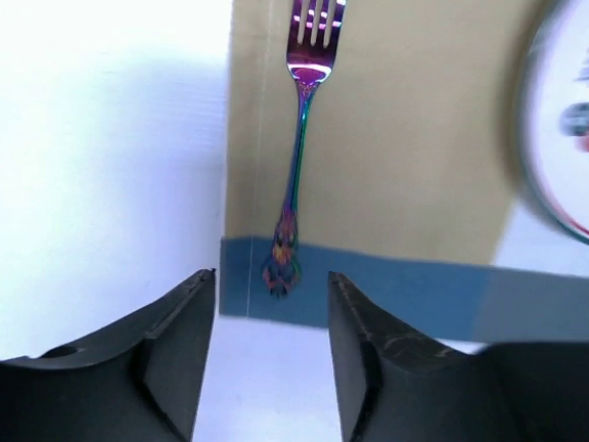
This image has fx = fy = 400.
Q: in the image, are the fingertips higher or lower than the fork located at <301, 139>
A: lower
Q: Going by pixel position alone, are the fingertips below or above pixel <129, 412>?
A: above
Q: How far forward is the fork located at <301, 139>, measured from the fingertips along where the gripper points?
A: 11.7cm
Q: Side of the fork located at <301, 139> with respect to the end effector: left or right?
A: right
